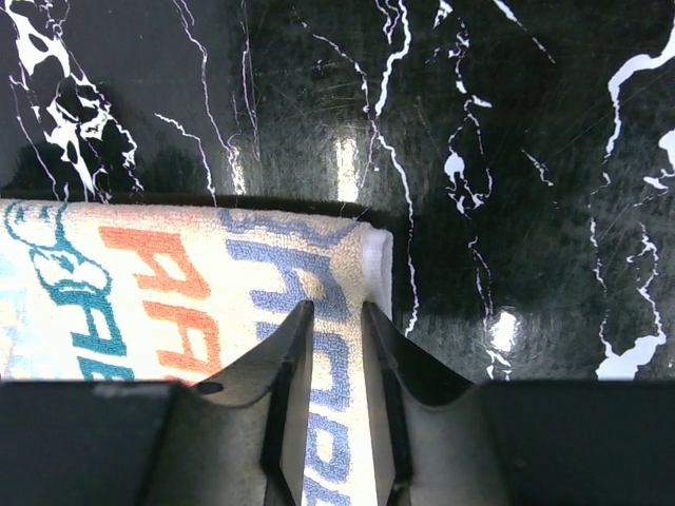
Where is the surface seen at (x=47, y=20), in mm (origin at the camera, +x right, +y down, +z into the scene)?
(-113, -91, 157)

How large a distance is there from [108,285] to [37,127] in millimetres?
76

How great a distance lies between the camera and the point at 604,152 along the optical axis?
11.0 centimetres

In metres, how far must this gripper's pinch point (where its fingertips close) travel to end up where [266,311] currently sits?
0.03

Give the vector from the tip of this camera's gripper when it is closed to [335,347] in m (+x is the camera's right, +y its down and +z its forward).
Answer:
(-0.001, 0.015, 0.011)

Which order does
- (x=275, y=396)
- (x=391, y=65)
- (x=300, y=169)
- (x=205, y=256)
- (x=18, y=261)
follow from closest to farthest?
(x=275, y=396)
(x=391, y=65)
(x=300, y=169)
(x=205, y=256)
(x=18, y=261)

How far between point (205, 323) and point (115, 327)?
0.192 feet

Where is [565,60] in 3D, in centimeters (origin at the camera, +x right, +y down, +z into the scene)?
(5.8, -5.1, 10.5)

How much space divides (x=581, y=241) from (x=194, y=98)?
0.14 metres

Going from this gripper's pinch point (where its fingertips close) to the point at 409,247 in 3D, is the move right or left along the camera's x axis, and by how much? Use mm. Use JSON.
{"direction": "right", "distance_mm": 25}

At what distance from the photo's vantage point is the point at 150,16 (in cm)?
14.2

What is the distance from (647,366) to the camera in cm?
12.8

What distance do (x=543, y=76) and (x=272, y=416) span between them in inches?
4.20

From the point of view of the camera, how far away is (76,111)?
0.17m

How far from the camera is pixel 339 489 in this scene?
0.19 metres

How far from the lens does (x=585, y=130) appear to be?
0.11 metres

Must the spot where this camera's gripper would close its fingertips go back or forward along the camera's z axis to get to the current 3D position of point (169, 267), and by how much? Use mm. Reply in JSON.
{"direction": "forward", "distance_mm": 26}

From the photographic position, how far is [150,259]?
0.18 meters

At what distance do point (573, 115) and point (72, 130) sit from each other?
190 millimetres

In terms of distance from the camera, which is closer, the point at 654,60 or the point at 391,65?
the point at 654,60

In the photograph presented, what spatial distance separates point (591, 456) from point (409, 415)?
0.107 ft

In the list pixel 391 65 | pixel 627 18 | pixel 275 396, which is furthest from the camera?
pixel 391 65

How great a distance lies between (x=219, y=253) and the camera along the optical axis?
162mm

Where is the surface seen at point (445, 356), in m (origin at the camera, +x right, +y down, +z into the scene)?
(0.038, 0.037, 0.153)

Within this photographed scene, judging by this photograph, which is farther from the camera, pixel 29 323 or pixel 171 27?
pixel 29 323

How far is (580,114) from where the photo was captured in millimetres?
109

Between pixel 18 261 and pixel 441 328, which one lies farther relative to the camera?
pixel 18 261
